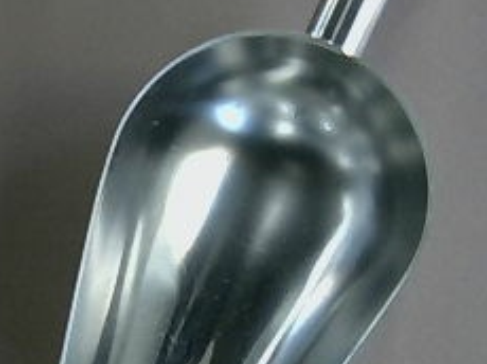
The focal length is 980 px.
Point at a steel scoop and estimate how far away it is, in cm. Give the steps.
Location: (257, 223)
Edge pixels: (148, 86), (422, 161)
Size in the image = √((422 − 148)² + (161 − 86)²) = 284 px
Physical size ≈ 8.4 cm
Distance from the camera = focal length × physical size ÷ size in the image = 980 × 8.4 ÷ 284 = 29.0 cm
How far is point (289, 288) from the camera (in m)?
0.30
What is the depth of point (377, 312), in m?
0.29
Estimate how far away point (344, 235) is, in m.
0.30
